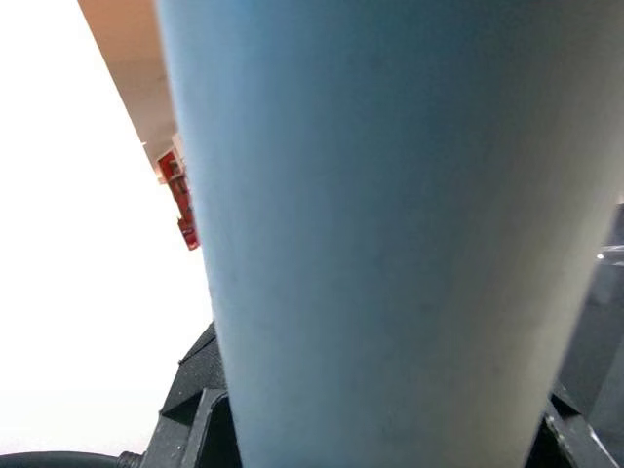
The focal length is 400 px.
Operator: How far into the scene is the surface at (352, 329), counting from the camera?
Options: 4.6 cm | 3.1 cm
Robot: 4.6 cm
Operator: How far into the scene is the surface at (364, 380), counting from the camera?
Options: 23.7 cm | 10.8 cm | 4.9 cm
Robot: 4.9 cm
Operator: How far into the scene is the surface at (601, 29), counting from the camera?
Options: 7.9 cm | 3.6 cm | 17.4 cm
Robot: 3.6 cm
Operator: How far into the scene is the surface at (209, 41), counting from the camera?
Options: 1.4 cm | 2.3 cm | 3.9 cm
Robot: 3.9 cm
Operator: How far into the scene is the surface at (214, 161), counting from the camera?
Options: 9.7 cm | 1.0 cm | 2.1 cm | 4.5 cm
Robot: 4.5 cm
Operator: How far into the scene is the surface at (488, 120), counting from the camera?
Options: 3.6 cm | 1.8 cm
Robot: 3.6 cm
